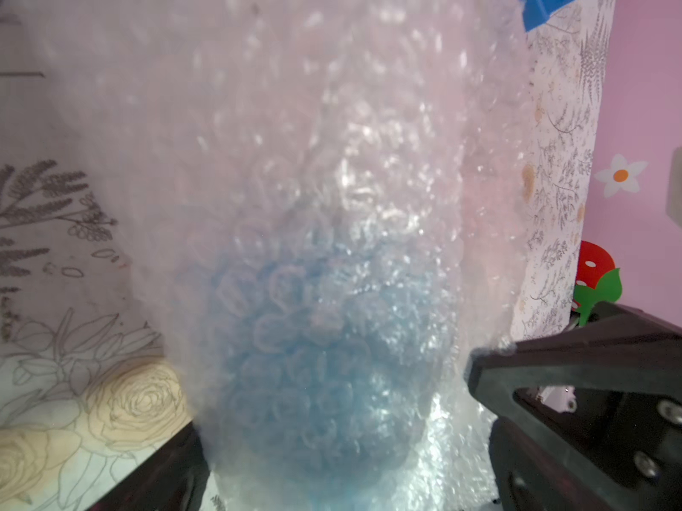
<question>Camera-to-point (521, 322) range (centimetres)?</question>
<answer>34.3 cm.</answer>
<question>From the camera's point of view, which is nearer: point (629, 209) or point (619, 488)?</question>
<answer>Point (619, 488).</answer>
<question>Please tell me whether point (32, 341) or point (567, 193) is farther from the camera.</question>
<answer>Point (567, 193).</answer>
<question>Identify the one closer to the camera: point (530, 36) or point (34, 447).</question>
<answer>Point (34, 447).</answer>
